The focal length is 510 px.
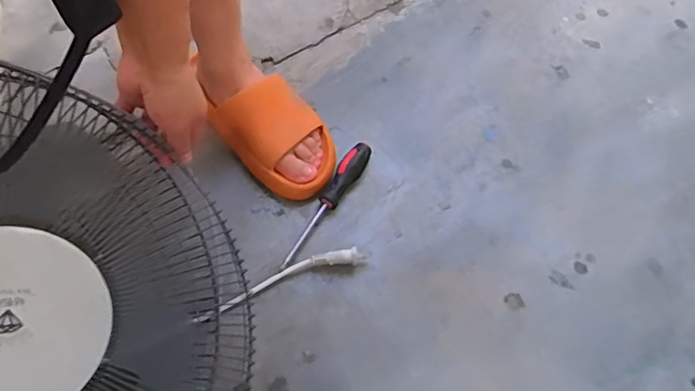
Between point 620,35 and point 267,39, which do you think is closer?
point 267,39

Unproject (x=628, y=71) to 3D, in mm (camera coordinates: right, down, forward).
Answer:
(433, -192, 782)

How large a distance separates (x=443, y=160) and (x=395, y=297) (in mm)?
199

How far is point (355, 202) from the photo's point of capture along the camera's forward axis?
623mm

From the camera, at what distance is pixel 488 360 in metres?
0.545

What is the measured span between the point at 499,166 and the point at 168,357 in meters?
0.457

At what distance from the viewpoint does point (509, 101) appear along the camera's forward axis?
29.05 inches

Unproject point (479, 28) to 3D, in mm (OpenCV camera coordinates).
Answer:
(215, -274, 823)

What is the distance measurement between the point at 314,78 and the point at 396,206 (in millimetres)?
230

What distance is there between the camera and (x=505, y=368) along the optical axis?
54.3 centimetres

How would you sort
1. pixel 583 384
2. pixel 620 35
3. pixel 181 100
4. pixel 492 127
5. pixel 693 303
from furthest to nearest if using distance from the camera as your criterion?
1. pixel 620 35
2. pixel 492 127
3. pixel 693 303
4. pixel 583 384
5. pixel 181 100

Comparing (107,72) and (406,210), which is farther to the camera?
(107,72)

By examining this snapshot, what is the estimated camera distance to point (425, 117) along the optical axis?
705mm

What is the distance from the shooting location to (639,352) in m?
0.564

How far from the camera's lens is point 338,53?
741 mm

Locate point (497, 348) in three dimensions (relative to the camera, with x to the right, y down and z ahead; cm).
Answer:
(16.0, 16.3, 55.3)

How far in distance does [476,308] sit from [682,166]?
37.7 centimetres

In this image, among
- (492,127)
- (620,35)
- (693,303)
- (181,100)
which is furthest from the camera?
(620,35)

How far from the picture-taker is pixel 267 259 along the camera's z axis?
0.571 m

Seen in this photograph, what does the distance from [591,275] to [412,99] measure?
32.3 cm

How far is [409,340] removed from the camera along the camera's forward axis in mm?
549

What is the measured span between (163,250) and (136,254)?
2.6 centimetres

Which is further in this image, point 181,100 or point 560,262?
point 560,262
